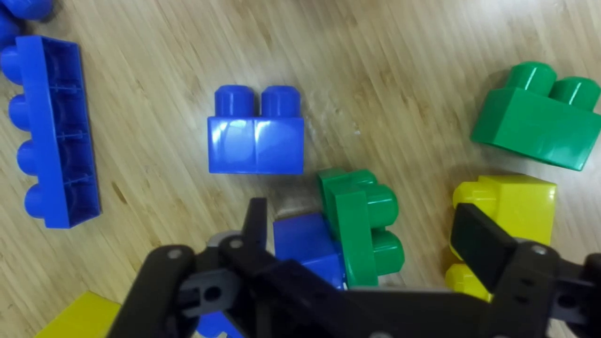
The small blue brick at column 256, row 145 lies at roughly 0.219 meters from the camera.
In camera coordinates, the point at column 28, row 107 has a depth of 0.217 meters.
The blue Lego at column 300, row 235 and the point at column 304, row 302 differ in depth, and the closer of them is the point at column 304, row 302.
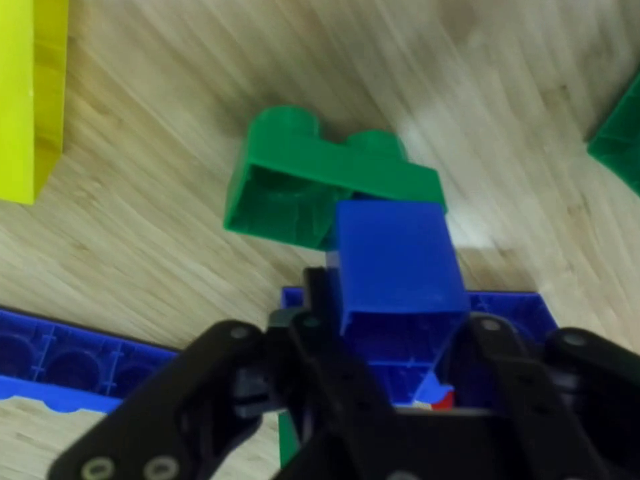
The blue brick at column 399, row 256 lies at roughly 0.134 meters from the camera.
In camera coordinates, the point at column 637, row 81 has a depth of 0.172 meters.
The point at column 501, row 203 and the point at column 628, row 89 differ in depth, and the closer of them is the point at column 628, row 89.
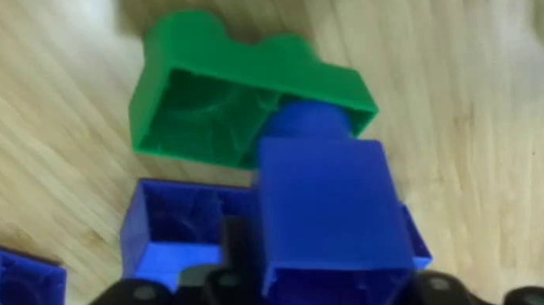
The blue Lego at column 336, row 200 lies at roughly 0.137 meters from the camera.
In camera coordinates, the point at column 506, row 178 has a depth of 0.274 meters.
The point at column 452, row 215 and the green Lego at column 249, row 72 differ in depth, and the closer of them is the green Lego at column 249, row 72.
